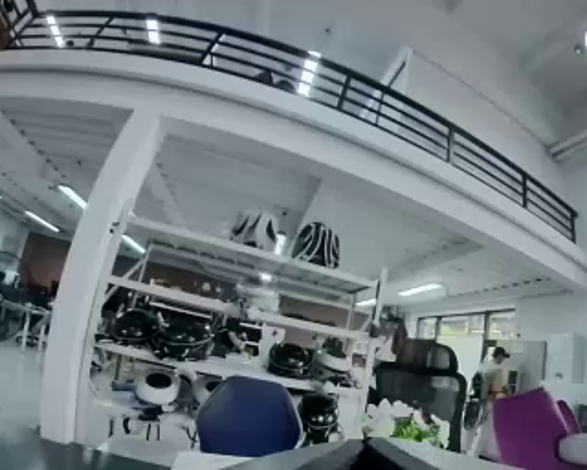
Give the depth of the spot at pixel (501, 98) relative to the camera. No need to be exact.
=> 3.3 m
Of the spot at pixel (230, 57) and the purple cloth near (527, 430), which one is farther from the camera?
=> The spot at pixel (230, 57)
How far is the spot at pixel (180, 201) from me, looking through this camera? No need to be exact.
=> 4.2 m
Could you tell me how far apart the purple cloth near (527, 430) and the spot at pixel (230, 57) really are? No need to be exact.
=> 3.3 m
In three-dimensional space, how far apart are the spot at pixel (365, 246) and the spot at pixel (353, 76)? No need to be exact.
=> 2.3 m
Depth to the spot at pixel (353, 76), please. No need to be exact.
=> 2.8 m
